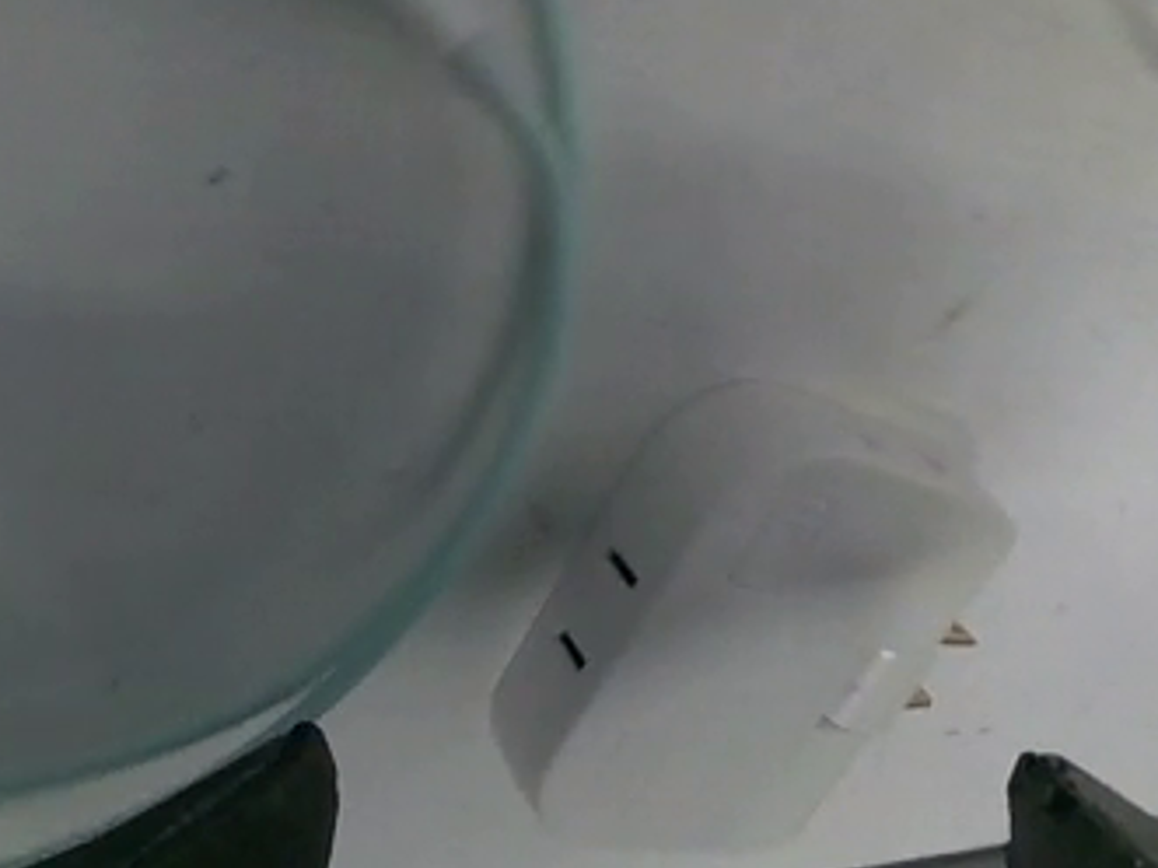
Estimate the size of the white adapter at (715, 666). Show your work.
Actual size: about 6.8 cm
Endpoints: (599, 846), (879, 415)
Size in pixels = sqrt((879 - 599)^2 + (846 - 415)^2) = 514 px
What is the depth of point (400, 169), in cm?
12.7
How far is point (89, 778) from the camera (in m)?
0.154
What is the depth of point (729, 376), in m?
0.163
